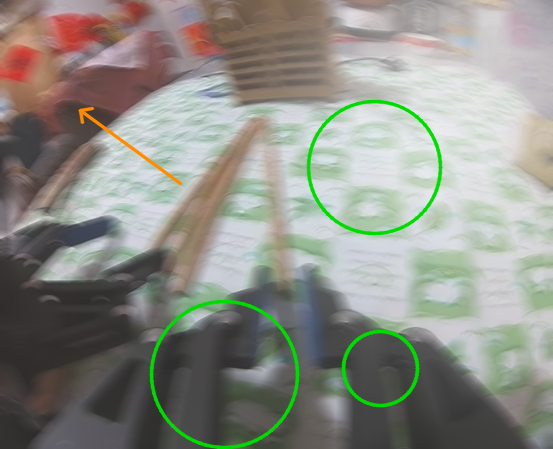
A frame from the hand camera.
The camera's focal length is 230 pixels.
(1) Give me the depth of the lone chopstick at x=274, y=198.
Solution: ~17.3cm
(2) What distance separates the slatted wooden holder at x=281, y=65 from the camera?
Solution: ~24.7cm
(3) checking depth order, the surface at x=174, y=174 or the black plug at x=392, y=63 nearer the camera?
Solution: the surface at x=174, y=174
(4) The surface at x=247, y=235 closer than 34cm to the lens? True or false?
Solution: true
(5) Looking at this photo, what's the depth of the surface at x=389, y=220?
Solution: ~14.1cm
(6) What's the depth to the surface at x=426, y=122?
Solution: ~20.2cm
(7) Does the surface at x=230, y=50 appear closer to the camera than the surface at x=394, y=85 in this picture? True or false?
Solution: true
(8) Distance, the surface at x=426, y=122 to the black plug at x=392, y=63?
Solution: ~22.4cm
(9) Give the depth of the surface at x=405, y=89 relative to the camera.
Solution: ~26.3cm
